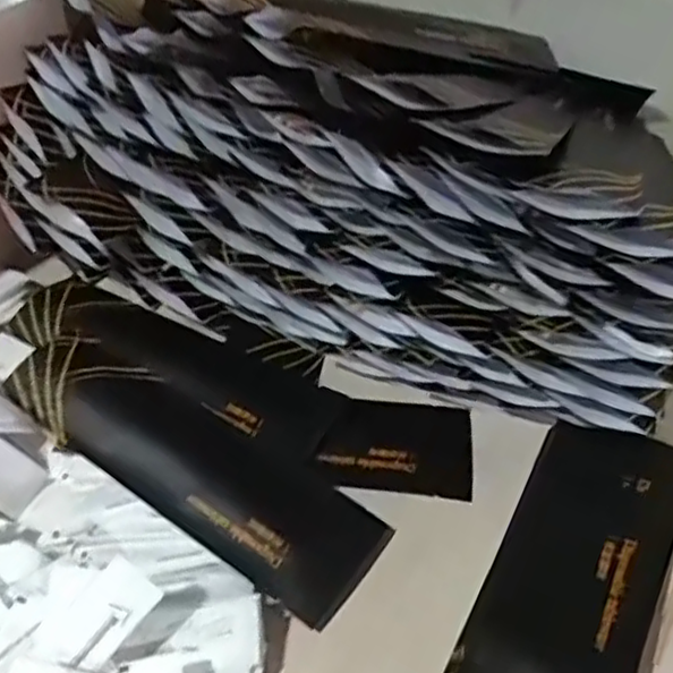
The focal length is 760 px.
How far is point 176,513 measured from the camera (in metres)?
0.461

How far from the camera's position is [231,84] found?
1.716 ft

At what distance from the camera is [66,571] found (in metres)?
0.388

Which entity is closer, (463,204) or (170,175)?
(463,204)

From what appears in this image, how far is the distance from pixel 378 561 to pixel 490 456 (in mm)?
105

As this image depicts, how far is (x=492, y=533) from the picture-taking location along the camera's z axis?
1.556ft

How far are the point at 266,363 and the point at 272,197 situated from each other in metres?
0.121

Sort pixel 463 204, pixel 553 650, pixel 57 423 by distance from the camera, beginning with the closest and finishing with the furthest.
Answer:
1. pixel 553 650
2. pixel 463 204
3. pixel 57 423

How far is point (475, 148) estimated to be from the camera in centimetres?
42.7

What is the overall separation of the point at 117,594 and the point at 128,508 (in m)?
0.093

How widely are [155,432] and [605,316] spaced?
11.46 inches

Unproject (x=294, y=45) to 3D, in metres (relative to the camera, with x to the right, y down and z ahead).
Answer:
(-0.027, -0.183, 0.475)

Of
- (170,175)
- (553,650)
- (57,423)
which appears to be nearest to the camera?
(553,650)

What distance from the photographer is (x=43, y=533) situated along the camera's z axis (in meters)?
0.455

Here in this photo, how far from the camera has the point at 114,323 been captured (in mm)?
580

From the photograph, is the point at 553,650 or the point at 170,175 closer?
the point at 553,650

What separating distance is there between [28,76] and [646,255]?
1.550ft

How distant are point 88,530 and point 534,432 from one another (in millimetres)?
293

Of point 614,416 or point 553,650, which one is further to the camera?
point 614,416

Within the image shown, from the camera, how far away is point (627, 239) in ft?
1.324

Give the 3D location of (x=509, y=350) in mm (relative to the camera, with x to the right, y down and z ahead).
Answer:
(110, 9, 486)

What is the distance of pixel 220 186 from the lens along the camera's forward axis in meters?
0.537

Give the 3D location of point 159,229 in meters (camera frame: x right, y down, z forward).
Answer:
(-0.131, -0.079, 0.559)
